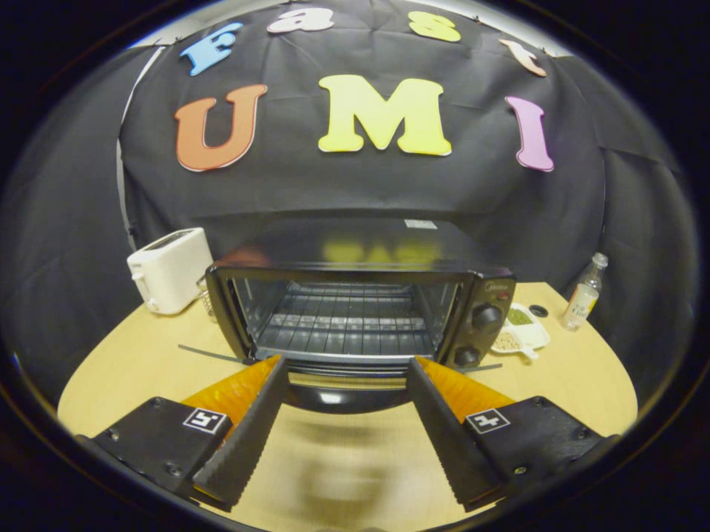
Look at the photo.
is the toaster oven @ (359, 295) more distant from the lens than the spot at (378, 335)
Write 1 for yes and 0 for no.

1

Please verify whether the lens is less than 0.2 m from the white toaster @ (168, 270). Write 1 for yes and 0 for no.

0

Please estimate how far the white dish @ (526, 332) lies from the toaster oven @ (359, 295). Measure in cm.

36.1

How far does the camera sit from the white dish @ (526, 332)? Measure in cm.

36.8

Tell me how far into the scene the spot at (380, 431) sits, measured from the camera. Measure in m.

0.223

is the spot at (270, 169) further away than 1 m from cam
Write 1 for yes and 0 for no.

0

